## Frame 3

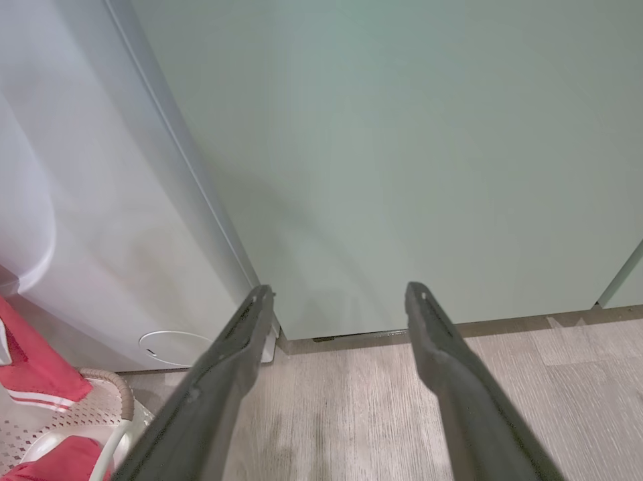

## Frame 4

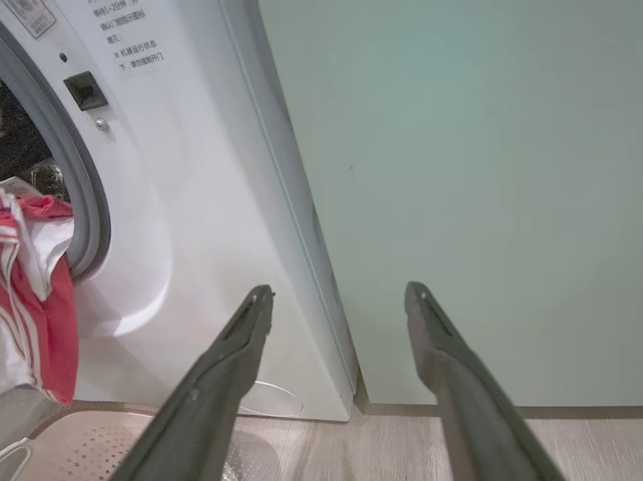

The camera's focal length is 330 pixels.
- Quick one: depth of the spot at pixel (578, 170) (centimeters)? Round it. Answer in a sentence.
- Seen from the camera, the spot at pixel (578, 170) lies at a depth of 18 cm.
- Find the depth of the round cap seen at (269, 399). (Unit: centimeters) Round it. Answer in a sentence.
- In this image, the depth of the round cap seen at (269, 399) is roughly 45 cm.
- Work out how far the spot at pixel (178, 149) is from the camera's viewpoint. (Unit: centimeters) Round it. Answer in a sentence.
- The distance from the camera to the spot at pixel (178, 149) is 22 cm.
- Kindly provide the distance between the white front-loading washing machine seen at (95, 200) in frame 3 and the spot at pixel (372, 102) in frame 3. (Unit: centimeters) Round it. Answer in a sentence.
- A string stretched from the white front-loading washing machine seen at (95, 200) in frame 3 to the spot at pixel (372, 102) in frame 3 would measure 23 cm.
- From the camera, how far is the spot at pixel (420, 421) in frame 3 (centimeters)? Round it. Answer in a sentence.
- The camera sees the spot at pixel (420, 421) in frame 3 at a depth of 43 cm.
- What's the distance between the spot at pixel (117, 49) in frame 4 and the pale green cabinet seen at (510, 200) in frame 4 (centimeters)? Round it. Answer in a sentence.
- In the real scene, the spot at pixel (117, 49) in frame 4 and the pale green cabinet seen at (510, 200) in frame 4 are separated by 25 cm, point to point.
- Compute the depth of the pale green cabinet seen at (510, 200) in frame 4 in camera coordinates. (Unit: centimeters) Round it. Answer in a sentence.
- Along the camera's viewing axis, the pale green cabinet seen at (510, 200) in frame 4 is 20 cm out.
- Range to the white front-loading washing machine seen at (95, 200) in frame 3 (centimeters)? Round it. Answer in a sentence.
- The depth of the white front-loading washing machine seen at (95, 200) in frame 3 is 27 cm.
